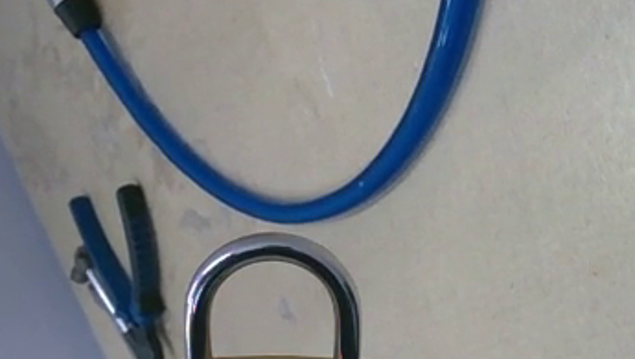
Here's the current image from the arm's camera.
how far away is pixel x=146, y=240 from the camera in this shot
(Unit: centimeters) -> 56.7
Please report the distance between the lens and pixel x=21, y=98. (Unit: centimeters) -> 69.8
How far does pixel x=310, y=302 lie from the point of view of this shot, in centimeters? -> 44.2
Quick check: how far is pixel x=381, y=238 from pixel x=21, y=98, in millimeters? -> 441
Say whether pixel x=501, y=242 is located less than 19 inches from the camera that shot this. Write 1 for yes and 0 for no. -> 1
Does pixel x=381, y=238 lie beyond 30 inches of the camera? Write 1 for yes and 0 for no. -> 0
